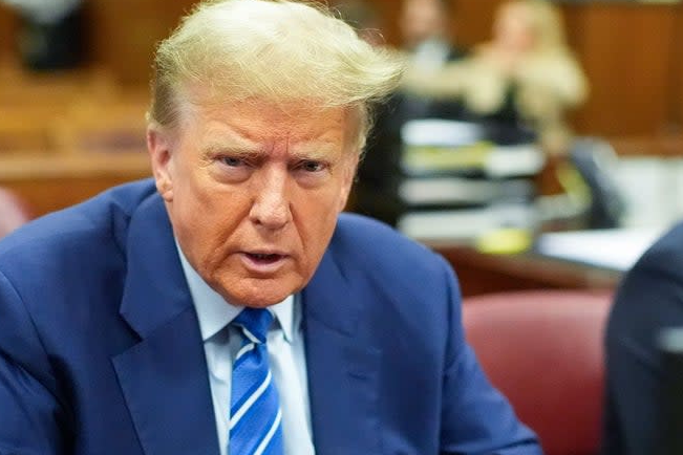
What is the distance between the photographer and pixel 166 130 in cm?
169

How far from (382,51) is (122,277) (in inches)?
16.9

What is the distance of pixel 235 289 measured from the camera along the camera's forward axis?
1.67m

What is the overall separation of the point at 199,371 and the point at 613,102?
24.1 feet

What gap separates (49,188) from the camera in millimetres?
4507

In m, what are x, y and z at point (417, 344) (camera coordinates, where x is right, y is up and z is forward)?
(0.10, -0.15, 1.86)

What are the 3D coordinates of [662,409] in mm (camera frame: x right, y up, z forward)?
(180, -102, 811)

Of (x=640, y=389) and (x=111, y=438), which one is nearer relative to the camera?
(x=111, y=438)

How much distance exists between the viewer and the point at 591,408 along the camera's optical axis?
2.61m

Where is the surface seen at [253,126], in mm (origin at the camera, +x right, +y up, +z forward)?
(-98, 112, 1602)

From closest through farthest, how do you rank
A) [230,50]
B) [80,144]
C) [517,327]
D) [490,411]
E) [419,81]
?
[230,50] < [490,411] < [517,327] < [80,144] < [419,81]

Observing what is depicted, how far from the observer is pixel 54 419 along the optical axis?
5.29 ft

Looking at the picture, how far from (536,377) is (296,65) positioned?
1124mm

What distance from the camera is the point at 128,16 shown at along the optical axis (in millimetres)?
12436

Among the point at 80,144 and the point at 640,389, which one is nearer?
the point at 640,389

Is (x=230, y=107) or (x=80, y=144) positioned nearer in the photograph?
(x=230, y=107)

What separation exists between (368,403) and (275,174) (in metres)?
0.34

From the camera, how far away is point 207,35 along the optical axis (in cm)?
161

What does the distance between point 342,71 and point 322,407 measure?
0.42 metres

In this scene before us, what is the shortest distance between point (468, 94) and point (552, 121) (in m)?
0.50

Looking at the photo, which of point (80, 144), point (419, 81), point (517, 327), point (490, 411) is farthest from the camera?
point (419, 81)

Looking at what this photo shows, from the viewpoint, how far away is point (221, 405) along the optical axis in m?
1.71

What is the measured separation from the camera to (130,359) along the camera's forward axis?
1.65m
